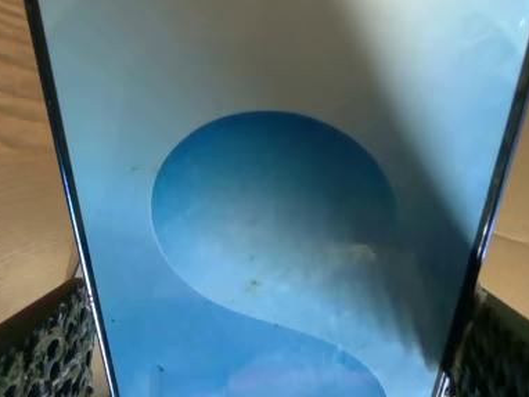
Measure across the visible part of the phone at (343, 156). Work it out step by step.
Actual size ≈ 7.7 cm
Edges: (57, 150), (508, 160)
Size in pixels = √((508 − 57)² + (160 − 150)²) = 451 px
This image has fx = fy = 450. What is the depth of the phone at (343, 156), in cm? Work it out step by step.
Distance from the camera = focal length × actual size / size in pixels = 450 × 7.7 / 451 = 7.7 cm
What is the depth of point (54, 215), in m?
0.359
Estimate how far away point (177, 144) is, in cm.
7.7
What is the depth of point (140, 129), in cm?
7.6
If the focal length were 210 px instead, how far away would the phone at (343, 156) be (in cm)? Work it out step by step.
Distance from the camera = focal length × actual size / size in pixels = 210 × 7.7 / 451 = 3.6 cm
